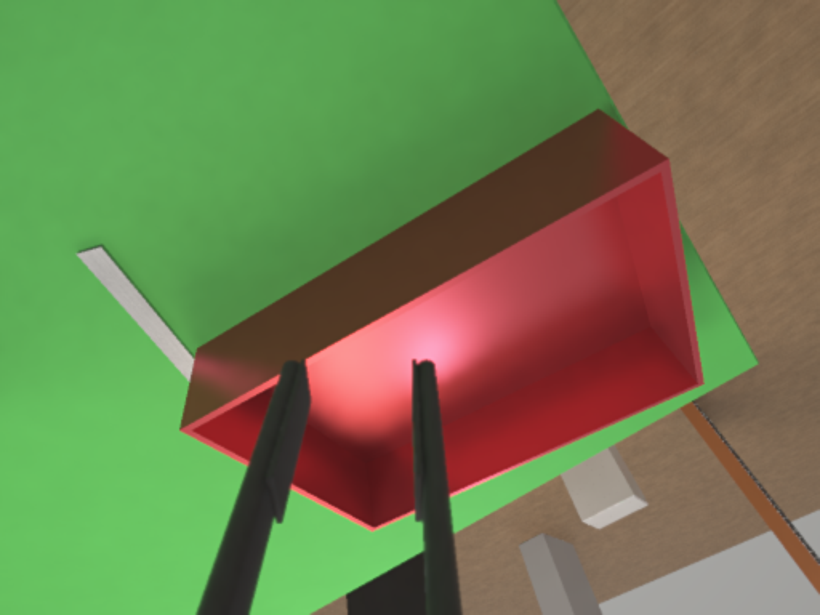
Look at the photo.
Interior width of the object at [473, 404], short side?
Around 20.5 centimetres.
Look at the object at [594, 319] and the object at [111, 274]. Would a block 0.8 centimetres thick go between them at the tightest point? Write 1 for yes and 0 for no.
0
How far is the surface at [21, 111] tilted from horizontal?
Around 0 deg.
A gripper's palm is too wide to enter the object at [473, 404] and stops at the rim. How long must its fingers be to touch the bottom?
Around 6.3 centimetres.
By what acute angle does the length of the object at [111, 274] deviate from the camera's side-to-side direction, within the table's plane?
Around 78 deg.
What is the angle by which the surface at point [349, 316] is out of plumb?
Around 0 deg.
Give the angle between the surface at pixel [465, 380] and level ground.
Around 0 deg.
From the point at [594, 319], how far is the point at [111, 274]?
Around 34.3 centimetres.
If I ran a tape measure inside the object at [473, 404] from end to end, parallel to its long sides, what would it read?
Around 29.1 centimetres.
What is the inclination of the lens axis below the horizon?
Around 47 deg.
